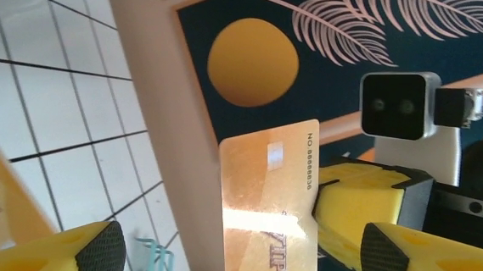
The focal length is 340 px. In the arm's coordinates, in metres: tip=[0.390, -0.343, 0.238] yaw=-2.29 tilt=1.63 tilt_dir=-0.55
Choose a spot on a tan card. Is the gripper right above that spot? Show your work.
Tan card: at (268, 166)
Spot straight below the gripper: left of the image
Error right in the image ~ -0.003 m
Error up in the image ~ 0.036 m
Image right, in the arm's axes = (cos(yaw), sin(yaw)) = (cos(-2.29), sin(-2.29)) = (-0.659, -0.752)
Image up, in the arm's axes = (-sin(yaw), cos(yaw)) = (0.752, -0.659)
Move = error right * image right + error up * image up = -0.003 * (-0.659, -0.752) + 0.036 * (0.752, -0.659) = (0.029, -0.021) m
Target = tip + move = (0.390, -0.343) + (0.029, -0.021) = (0.419, -0.364) m
Length of the move = sqrt(0.029**2 + (-0.021)**2) = 0.036 m
Lined up (within 0.02 m)? 0.036 >= 0.02, so no
